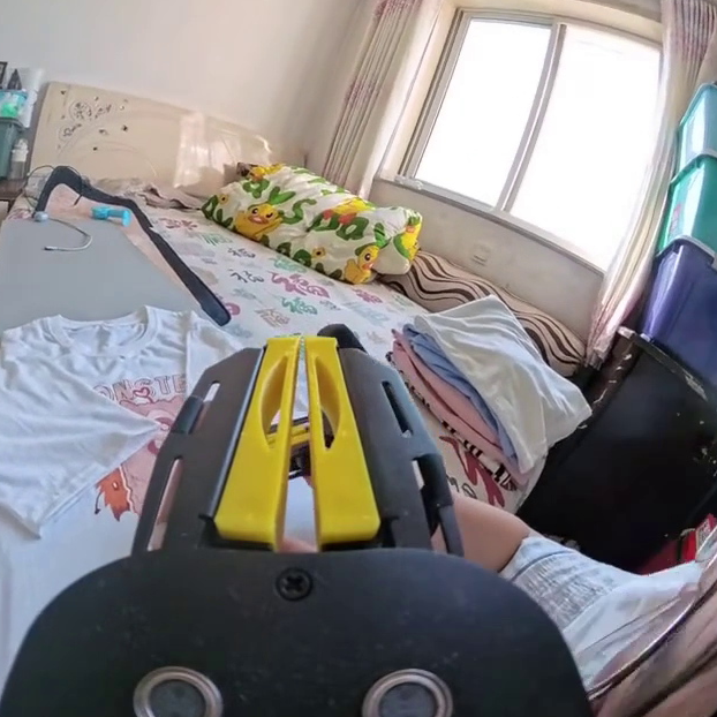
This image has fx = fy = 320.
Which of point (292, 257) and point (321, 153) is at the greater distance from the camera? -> Comparing how far point (292, 257) and point (321, 153) are from the camera, the farther is point (321, 153).
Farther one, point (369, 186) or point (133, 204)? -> Seen from the camera, of point (369, 186) and point (133, 204) the further one is point (369, 186).
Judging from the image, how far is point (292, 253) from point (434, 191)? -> Point (292, 253) and point (434, 191) sit about 1.26 meters from each other.
